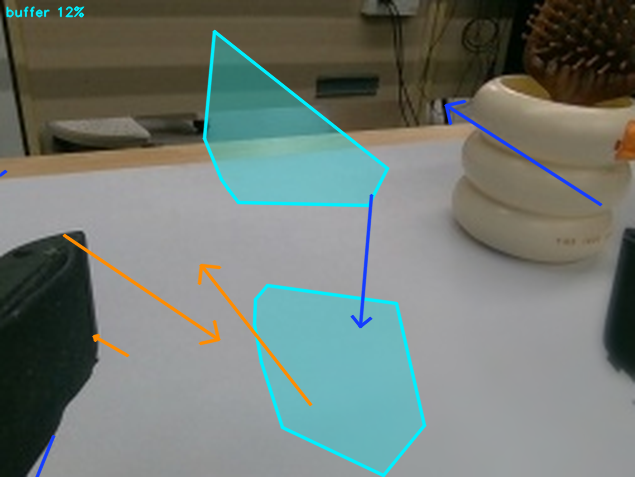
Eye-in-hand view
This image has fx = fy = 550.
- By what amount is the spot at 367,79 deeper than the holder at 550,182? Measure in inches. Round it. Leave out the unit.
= 53
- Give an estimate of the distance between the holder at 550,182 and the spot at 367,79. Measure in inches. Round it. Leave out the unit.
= 56
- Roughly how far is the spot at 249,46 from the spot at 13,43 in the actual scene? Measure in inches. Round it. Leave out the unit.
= 23
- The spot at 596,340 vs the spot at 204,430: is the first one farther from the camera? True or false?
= true
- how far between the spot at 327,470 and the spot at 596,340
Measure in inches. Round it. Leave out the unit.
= 6
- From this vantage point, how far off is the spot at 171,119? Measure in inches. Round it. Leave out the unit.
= 89
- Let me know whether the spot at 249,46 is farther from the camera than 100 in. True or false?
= false
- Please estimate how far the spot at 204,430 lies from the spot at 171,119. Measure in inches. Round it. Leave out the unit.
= 87
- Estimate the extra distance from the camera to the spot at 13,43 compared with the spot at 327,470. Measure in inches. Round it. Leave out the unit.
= 39
